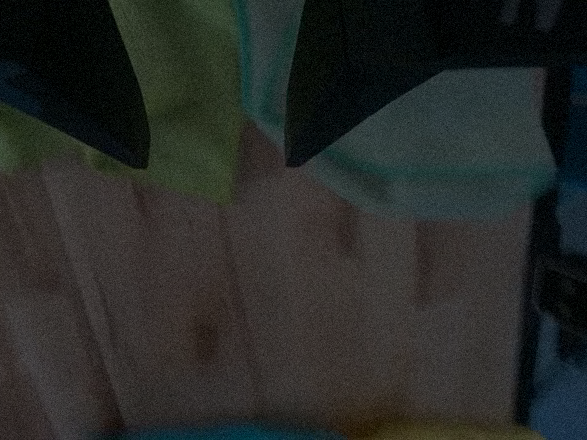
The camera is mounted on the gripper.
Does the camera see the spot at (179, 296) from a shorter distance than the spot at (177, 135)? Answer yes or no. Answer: No.
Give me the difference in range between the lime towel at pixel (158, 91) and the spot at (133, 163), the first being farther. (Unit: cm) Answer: About 8.6 centimeters.
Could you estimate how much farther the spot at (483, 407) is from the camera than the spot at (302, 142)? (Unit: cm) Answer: About 27.4 centimeters.
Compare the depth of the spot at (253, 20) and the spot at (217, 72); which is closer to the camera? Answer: The spot at (253, 20).
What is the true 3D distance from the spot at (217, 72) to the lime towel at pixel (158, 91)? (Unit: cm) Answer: About 3.6 centimeters.
